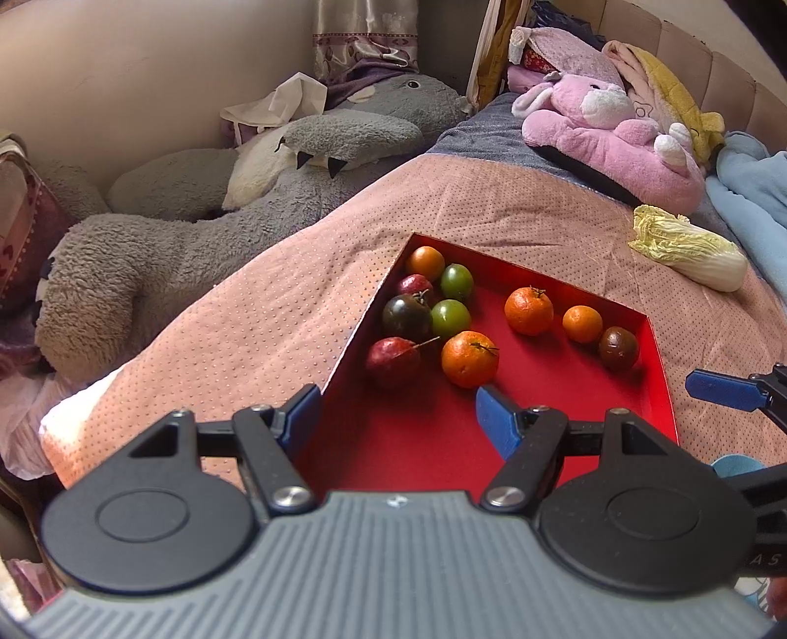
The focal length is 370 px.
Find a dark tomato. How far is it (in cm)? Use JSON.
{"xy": [405, 314], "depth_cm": 23.5}
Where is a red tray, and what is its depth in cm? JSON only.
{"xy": [418, 443], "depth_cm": 20.7}
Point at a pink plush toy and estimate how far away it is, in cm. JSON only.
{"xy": [610, 142], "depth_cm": 49.1}
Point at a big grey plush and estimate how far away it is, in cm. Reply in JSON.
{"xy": [197, 236], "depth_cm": 64.1}
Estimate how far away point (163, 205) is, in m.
0.694
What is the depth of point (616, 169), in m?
0.479
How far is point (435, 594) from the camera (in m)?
0.038
